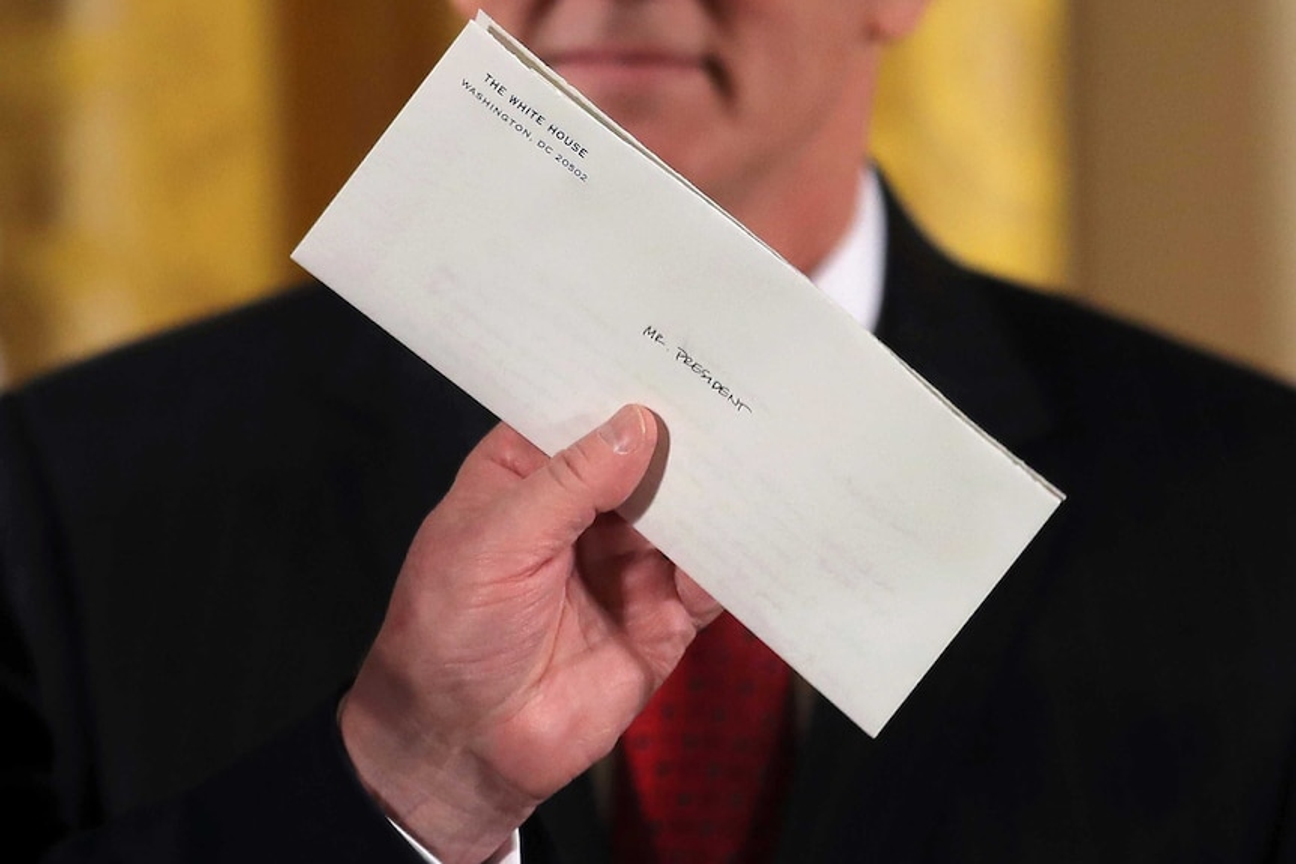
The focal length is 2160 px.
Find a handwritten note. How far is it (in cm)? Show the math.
Position in the image: (696, 347)
Edges: (396, 125), (967, 612)
Size in pixels = √((967 - 396)² + (612 - 125)²) = 750 px
Real size ≈ 23.8 cm
Depth = focal length × real size / size in pixels = 2160 × 23.8 / 750 = 68.5 cm
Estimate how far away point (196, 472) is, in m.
0.96
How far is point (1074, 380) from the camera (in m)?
1.01
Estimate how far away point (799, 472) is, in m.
0.68
